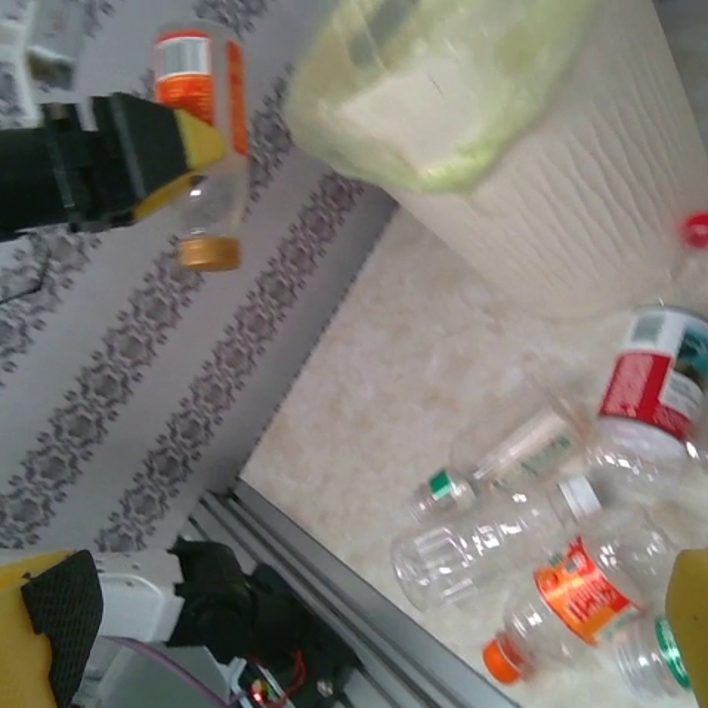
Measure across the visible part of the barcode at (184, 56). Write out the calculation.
Actual size ≈ 3.2 cm
Edges: (158, 59), (208, 54)
Apparent size = sqrt((208 - 158)^2 + (59 - 54)^2) = 50 px
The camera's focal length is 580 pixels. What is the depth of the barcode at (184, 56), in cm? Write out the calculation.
Distance = focal length * actual size / apparent size = 580 * 3.2 / 50 = 37.1 cm
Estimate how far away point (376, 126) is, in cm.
38.1
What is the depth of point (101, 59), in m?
0.684
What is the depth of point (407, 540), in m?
0.517
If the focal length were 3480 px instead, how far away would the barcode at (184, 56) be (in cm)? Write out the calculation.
Distance = focal length * actual size / apparent size = 3480 * 3.2 / 50 = 222.7 cm
